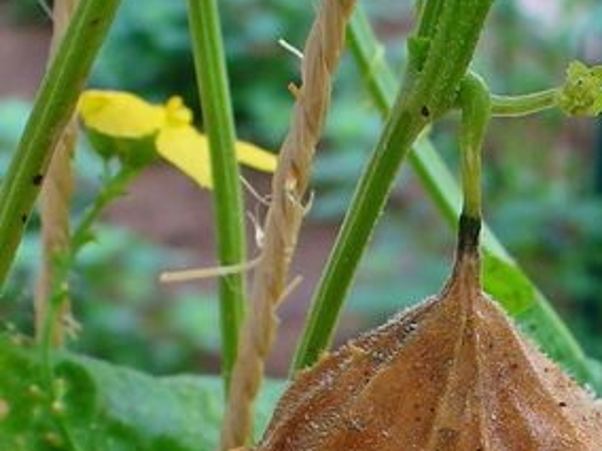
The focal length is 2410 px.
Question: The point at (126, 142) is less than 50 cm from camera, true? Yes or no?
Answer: Yes.

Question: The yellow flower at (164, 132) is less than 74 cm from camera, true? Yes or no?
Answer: Yes.

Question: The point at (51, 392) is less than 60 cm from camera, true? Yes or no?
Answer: Yes.

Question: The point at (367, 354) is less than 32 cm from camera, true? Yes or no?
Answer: Yes.

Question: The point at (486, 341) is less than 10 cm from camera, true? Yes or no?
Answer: No.

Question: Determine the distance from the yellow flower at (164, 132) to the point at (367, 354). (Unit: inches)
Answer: 2.8

